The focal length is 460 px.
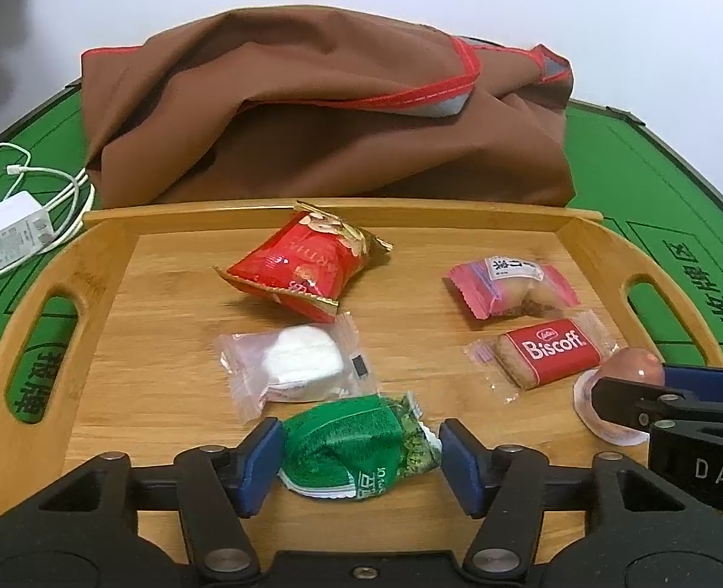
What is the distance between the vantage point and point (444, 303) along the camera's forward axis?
24.8cm

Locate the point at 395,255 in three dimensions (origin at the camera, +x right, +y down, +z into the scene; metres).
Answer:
(0.021, -0.024, 0.277)

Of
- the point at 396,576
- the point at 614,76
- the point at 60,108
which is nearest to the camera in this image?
the point at 396,576

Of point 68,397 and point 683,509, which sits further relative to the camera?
point 68,397

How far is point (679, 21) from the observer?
0.564 m

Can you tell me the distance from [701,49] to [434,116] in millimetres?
762

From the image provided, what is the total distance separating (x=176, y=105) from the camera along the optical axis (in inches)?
9.82

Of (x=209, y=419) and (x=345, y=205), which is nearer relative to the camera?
(x=209, y=419)

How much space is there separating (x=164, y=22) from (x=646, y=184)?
74.0 cm

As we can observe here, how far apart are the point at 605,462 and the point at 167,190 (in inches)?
11.07

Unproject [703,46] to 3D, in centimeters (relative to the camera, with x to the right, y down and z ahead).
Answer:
(64.0, -47.9, 58.6)

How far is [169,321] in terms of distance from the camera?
0.726ft

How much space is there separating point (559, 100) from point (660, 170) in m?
0.180

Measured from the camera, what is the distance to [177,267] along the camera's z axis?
254 mm

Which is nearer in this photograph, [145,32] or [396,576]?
[396,576]

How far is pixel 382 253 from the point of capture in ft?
0.848

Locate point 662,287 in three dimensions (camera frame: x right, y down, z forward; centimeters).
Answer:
(18.1, -0.6, 23.3)

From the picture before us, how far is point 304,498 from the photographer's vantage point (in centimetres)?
15.9

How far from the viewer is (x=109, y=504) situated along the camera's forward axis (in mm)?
69

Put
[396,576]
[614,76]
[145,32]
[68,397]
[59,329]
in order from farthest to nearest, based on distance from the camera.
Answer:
1. [614,76]
2. [145,32]
3. [59,329]
4. [68,397]
5. [396,576]

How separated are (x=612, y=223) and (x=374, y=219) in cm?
23.1

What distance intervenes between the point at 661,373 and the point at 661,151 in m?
0.590

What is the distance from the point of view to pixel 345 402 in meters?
0.157
